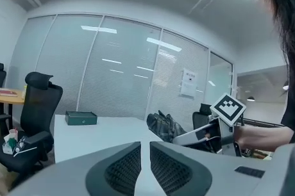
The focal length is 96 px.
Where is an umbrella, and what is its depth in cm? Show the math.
Position in the image: (164, 122)
Opposite edges: (155, 134), (172, 117)
Size in the image = √((172 − 155)² + (134 − 117)²) = 24 px
Real size ≈ 6.2 cm
Distance from the camera = focal length × real size ÷ size in the image = 96 × 6.2 ÷ 24 = 24.8 cm
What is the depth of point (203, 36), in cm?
169.8
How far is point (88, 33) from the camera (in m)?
1.332
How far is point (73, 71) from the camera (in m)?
1.304
